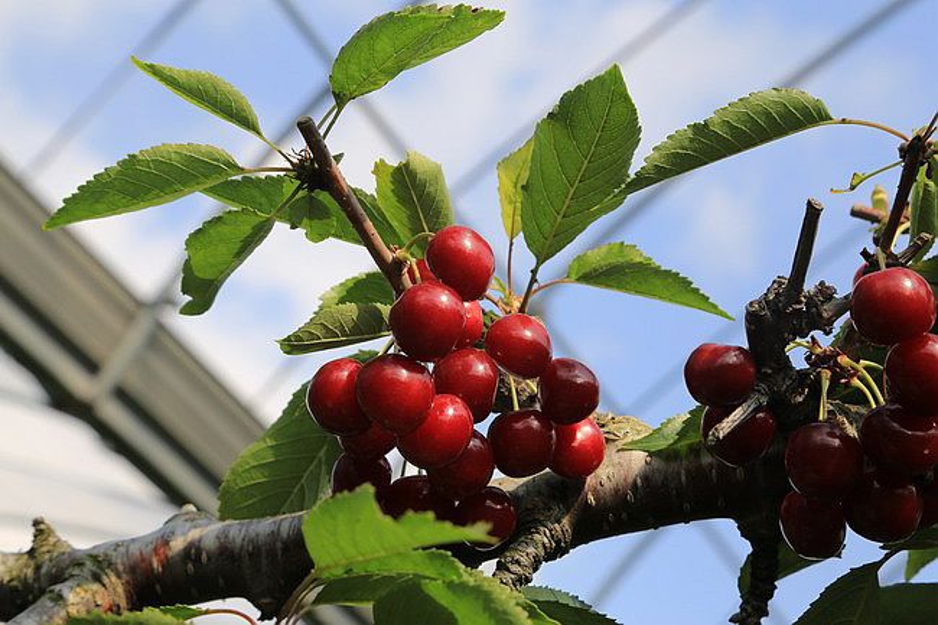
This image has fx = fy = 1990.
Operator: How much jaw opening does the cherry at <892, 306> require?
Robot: Side to side, the width of the cherry at <892, 306> is about 1.0 inches.
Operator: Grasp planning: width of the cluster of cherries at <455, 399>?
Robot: The estimated width of the cluster of cherries at <455, 399> is 3.1 inches.
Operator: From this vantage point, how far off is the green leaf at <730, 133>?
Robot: In this image, the depth of the green leaf at <730, 133> is roughly 24.1 inches.
